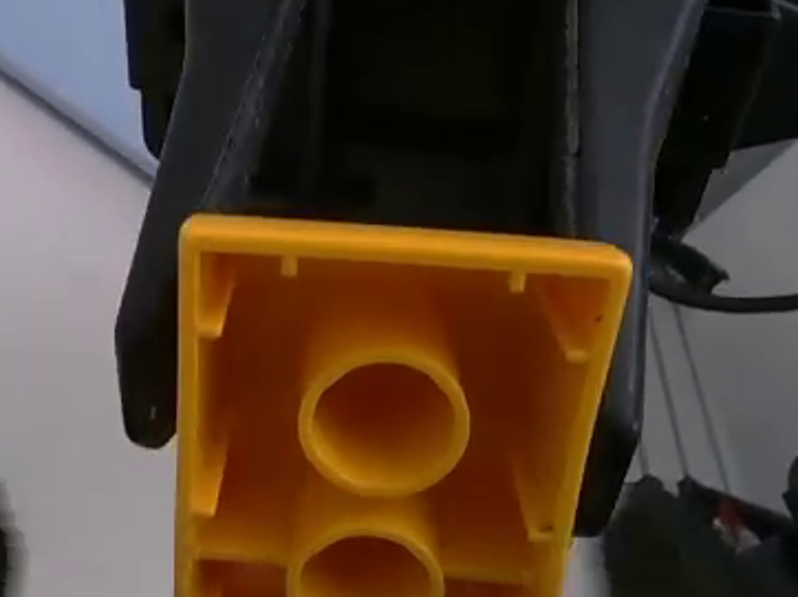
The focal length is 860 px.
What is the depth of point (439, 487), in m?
0.07
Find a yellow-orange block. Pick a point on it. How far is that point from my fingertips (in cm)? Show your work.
Where the fingertips would meet: pixel (303, 529), depth ≈ 9.5 cm
Yellow-orange block: pixel (391, 386), depth ≈ 7.3 cm
Ahead = object depth - fingertip depth = 7.3 - 9.5 = -2.2 cm
Right of the fingertips ≈ 0.7 cm
Down from the fingertips ≈ -2.0 cm
Straight-line distance = √(ahead² + right² + down²) = √((-2.2)² + 0.7² + (-2.0)²) = 3.1 cm
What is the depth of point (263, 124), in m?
0.09
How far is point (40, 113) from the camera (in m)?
0.49
